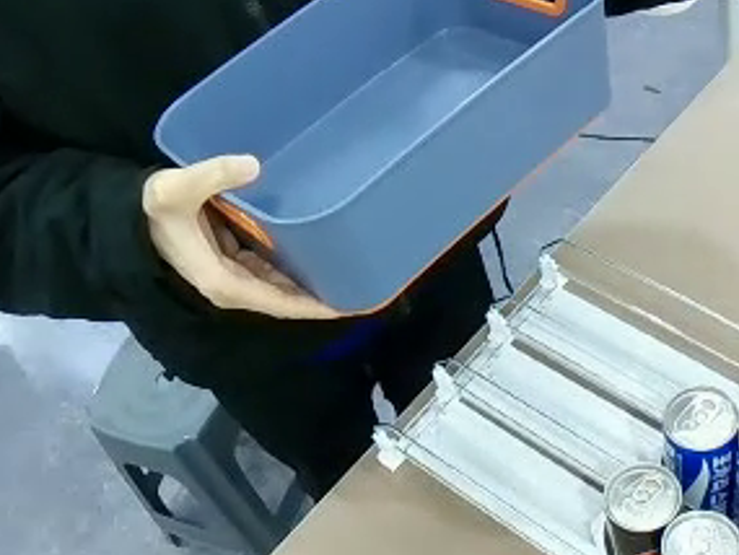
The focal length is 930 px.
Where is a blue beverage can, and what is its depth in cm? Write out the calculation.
Location: (701, 416)
Opposite edges: (670, 449), (735, 449)
Span in pixels = 735 - 670 = 65 px
True span ≈ 4.3 cm
Depth = focal length × true span / span in pixels = 930 × 4.3 / 65 = 61.5 cm
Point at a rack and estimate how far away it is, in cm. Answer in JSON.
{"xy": [556, 395], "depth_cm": 79.4}
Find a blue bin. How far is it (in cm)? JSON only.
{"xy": [447, 66], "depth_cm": 68.5}
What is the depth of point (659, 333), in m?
0.808
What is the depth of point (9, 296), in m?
0.664
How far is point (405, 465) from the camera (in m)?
0.795
